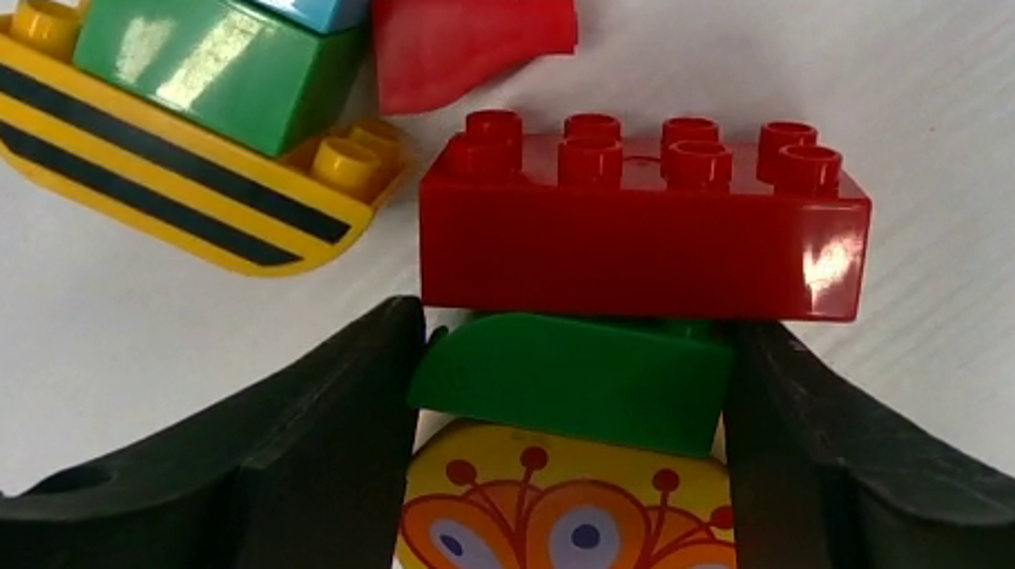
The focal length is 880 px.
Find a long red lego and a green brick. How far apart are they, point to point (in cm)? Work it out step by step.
Long red lego: at (585, 219), depth: about 12.1 cm
Green brick: at (257, 79), depth: about 12.3 cm
Gap across the image: about 5.0 cm
Depth gap = 12.3 - 12.1 = 0.2 cm
Distance = sqrt(gap across the image^2 + depth gap^2) = sqrt(5.0^2 + 0.2^2) = 5.0 cm
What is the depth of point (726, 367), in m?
0.12
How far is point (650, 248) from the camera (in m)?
0.12
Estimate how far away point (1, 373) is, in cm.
17.1
